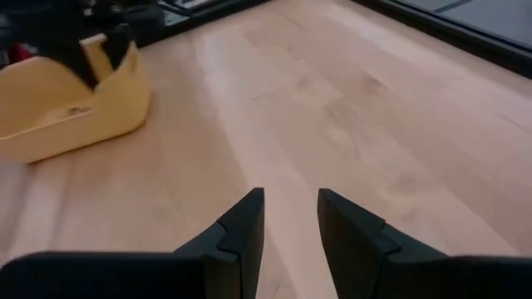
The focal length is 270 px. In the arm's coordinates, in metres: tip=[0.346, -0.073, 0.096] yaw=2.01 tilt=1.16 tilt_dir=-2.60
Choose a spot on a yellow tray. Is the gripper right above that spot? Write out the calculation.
Yellow tray: at (37, 99)
Going straight down, the gripper lands at: (319, 283)
Error right in the image: about -0.358 m
Error up in the image: about 0.253 m
Image right, in the arm's axes = (cos(yaw), sin(yaw)) = (cos(2.01), sin(2.01)) = (-0.425, 0.905)
Image up, in the arm's axes = (-sin(yaw), cos(yaw)) = (-0.905, -0.425)
Move = error right * image right + error up * image up = -0.358 * (-0.425, 0.905) + 0.253 * (-0.905, -0.425) = (-0.077, -0.432) m
Target = tip + move = (0.346, -0.073) + (-0.077, -0.432) = (0.269, -0.505) m
Distance to move = sqrt((-0.077)^2 + (-0.432)^2) = 0.439 m
Lined up (within 0.02 m)? 0.439 >= 0.02, so no
